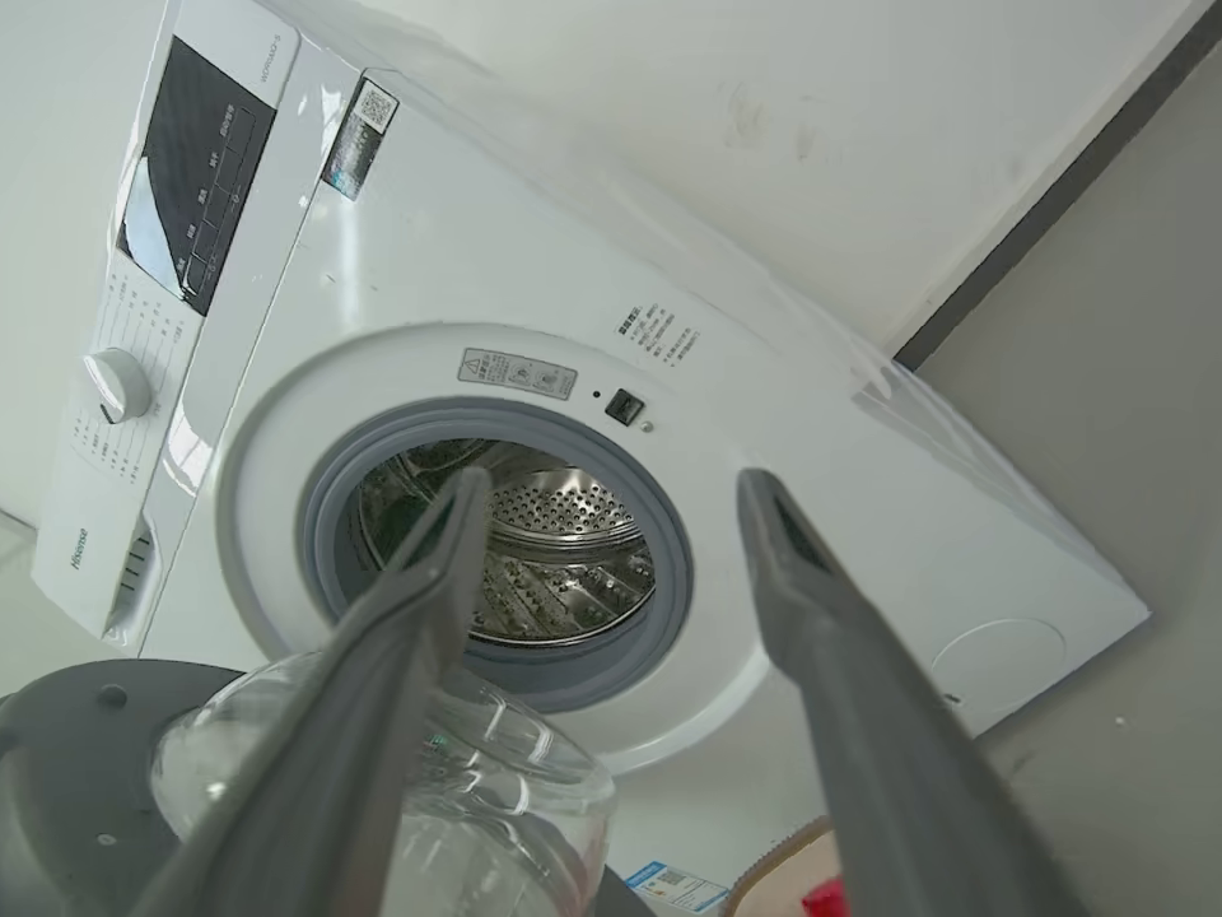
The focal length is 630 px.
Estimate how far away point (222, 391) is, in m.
0.469
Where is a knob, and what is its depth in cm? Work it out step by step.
Location: (116, 373)
Edge pixels: (107, 349), (132, 417)
Size in the image = √((132 − 107)² + (417 − 349)²) = 72 px
Actual size ≈ 5.3 cm
Distance from the camera = focal length × actual size / size in the image = 630 × 5.3 / 72 = 46.4 cm
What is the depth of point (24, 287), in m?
1.055
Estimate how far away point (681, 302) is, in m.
0.404
